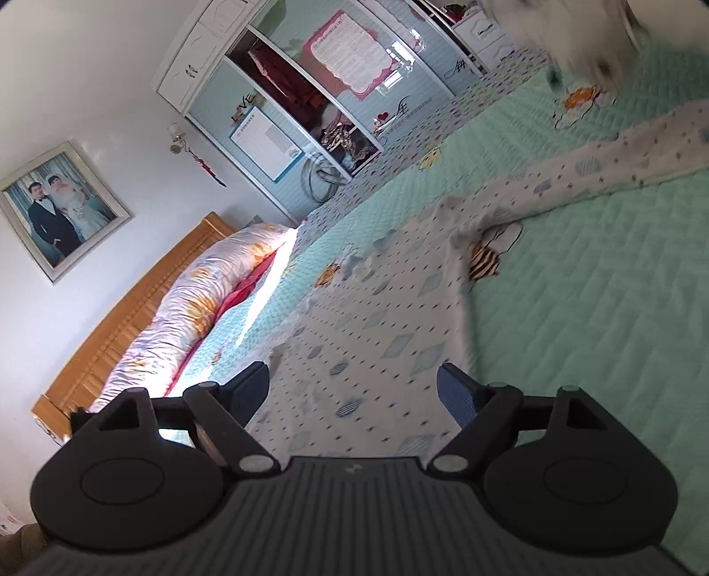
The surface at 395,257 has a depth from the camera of 44 cm.
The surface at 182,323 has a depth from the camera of 127 cm.
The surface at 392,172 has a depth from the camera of 101 cm.
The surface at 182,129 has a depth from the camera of 228 cm.
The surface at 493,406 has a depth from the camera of 8 cm.
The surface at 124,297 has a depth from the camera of 148 cm.
